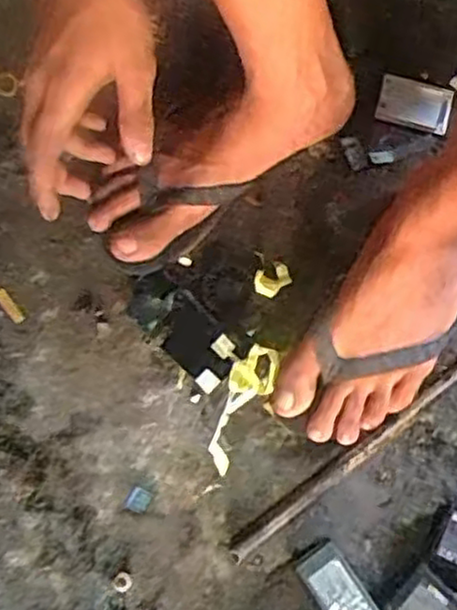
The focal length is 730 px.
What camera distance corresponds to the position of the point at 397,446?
564mm

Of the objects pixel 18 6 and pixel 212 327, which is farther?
pixel 18 6

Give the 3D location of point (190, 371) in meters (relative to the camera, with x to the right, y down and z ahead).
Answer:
(-0.029, 0.053, 0.580)

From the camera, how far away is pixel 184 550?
54.3 centimetres

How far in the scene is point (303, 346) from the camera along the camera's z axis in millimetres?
545

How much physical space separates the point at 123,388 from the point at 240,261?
139mm

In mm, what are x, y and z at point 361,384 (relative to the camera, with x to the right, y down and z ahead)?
(100, 60, 539)

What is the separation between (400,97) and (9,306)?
377 millimetres

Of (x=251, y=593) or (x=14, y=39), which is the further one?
(x=14, y=39)

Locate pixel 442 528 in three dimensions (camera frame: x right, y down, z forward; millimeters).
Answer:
(158, 164, 520)

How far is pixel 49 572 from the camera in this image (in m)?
0.546

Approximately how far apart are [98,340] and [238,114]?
8.25 inches

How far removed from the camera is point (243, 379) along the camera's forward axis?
0.574 meters

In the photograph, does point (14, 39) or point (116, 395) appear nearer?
point (116, 395)

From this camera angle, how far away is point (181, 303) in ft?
1.942

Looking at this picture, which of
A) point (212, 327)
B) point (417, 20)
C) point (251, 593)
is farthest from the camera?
point (417, 20)

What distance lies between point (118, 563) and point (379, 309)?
27.0 centimetres

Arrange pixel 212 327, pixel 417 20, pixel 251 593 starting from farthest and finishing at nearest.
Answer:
pixel 417 20 → pixel 212 327 → pixel 251 593

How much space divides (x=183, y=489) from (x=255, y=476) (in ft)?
0.182

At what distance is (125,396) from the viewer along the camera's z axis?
22.85 inches

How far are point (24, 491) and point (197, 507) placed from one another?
0.430 ft

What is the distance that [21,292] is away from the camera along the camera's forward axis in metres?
0.616

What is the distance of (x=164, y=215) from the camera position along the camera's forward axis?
1.885ft
